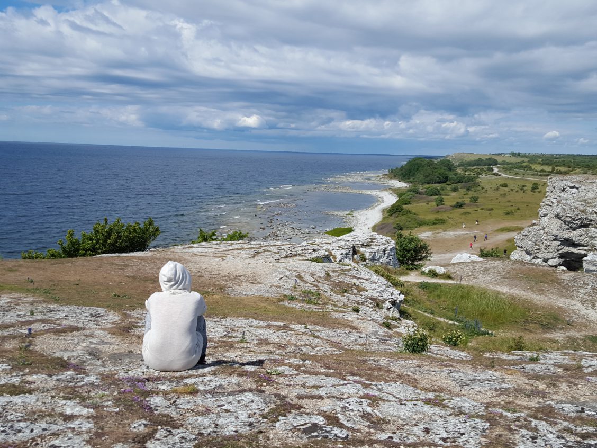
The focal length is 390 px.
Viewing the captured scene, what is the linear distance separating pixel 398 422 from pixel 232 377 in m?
4.24

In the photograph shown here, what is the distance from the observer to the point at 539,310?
3484cm

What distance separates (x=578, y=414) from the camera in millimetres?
9180

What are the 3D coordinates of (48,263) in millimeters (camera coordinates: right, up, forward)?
(-18484, -2960, 28719)

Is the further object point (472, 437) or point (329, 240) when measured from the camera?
point (329, 240)

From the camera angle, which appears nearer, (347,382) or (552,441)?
(552,441)

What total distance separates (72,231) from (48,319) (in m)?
34.5

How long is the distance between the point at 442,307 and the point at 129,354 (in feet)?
102

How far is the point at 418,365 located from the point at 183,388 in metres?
8.46

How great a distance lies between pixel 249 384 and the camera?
9.83 metres

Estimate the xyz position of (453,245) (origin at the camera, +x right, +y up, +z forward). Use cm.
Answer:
(3024, -419, 7575)

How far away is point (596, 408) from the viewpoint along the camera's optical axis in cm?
955

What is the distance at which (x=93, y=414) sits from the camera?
7.62m

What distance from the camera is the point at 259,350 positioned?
44.5 feet

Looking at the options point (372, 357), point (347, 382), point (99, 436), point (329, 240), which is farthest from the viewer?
point (329, 240)

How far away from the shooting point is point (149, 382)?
9.42m

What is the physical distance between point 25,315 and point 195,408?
441 inches

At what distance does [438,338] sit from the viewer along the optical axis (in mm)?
26594

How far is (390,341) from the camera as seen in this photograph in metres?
19.7

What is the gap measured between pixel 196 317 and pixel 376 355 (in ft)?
27.5

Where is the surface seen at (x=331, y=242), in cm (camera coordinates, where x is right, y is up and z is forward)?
(402, -228, 4706)

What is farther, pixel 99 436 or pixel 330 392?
pixel 330 392

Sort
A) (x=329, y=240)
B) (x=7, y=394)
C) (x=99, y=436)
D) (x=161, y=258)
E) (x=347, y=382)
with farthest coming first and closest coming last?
(x=329, y=240)
(x=161, y=258)
(x=347, y=382)
(x=7, y=394)
(x=99, y=436)
